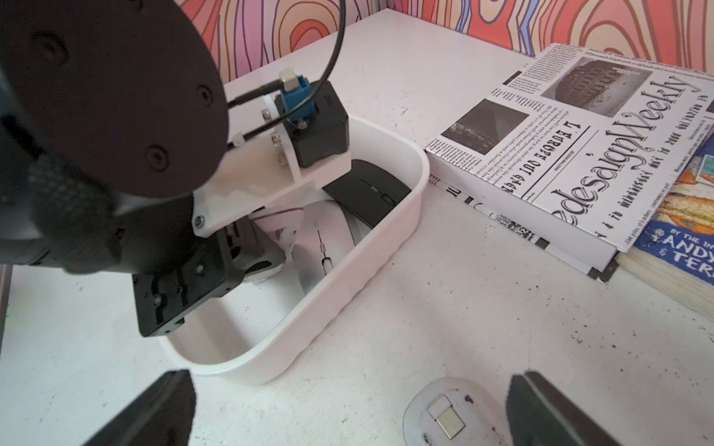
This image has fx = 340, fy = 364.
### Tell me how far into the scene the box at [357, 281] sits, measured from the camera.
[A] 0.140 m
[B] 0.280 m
B

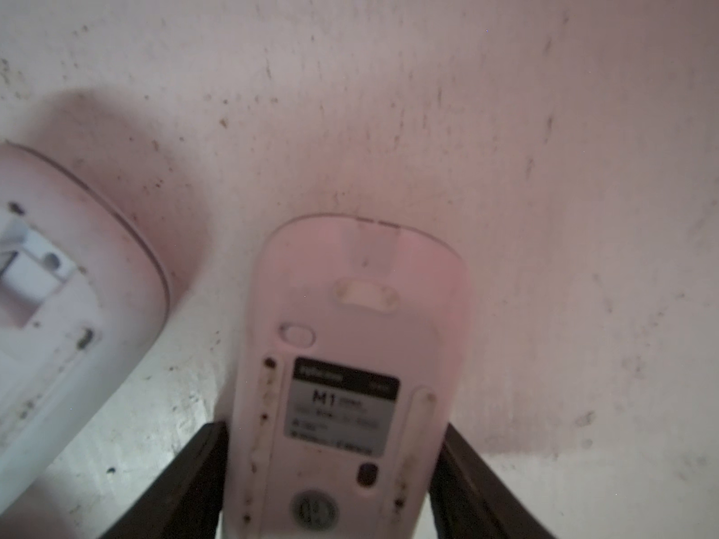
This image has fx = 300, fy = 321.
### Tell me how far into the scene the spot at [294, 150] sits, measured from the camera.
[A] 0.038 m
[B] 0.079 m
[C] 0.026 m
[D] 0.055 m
B

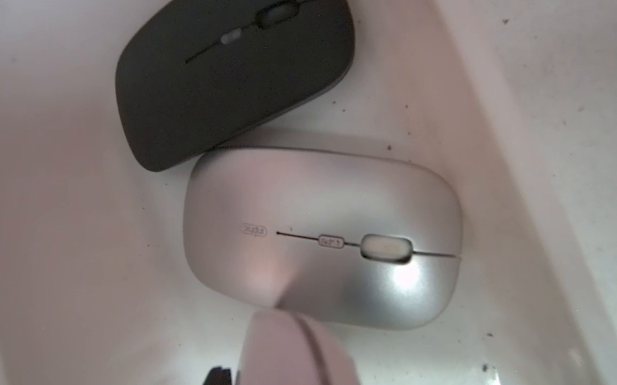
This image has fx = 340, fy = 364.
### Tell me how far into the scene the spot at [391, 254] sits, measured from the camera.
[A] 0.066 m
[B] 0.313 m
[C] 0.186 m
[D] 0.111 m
D

